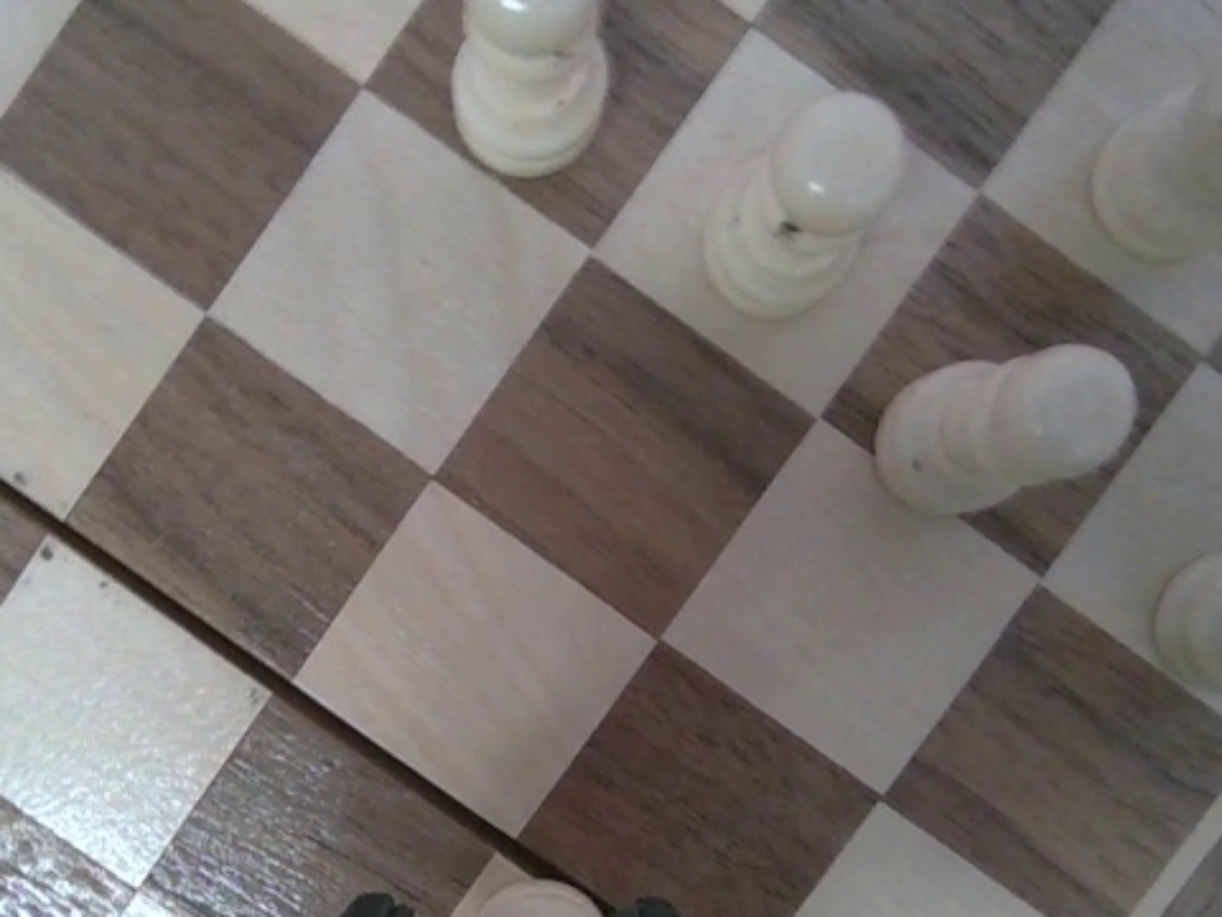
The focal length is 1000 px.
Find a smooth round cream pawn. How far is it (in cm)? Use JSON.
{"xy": [528, 70], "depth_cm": 9.3}
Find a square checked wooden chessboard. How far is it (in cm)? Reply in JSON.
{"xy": [138, 350], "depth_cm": 10.9}
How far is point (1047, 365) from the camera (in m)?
0.083
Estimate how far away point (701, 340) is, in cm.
10.9
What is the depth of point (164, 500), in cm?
11.0
